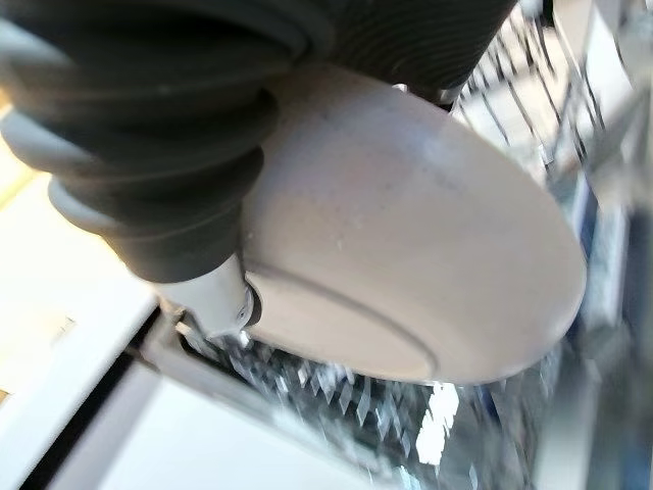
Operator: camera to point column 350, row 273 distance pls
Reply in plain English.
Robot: In camera coordinates, point column 350, row 273 has a depth of 9.5 centimetres.
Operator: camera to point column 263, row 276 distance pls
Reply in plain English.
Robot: In camera coordinates, point column 263, row 276 has a depth of 10.5 centimetres.
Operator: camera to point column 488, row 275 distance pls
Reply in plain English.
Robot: In camera coordinates, point column 488, row 275 has a depth of 10.4 centimetres.
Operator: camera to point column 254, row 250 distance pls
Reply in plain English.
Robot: In camera coordinates, point column 254, row 250 has a depth of 9.5 centimetres.
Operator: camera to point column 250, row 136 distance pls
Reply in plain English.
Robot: In camera coordinates, point column 250, row 136 has a depth of 6.1 centimetres.
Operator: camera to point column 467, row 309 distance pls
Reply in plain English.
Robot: In camera coordinates, point column 467, row 309 has a depth of 11.1 centimetres.
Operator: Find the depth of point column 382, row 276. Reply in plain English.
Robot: In camera coordinates, point column 382, row 276 has a depth of 9.6 centimetres.
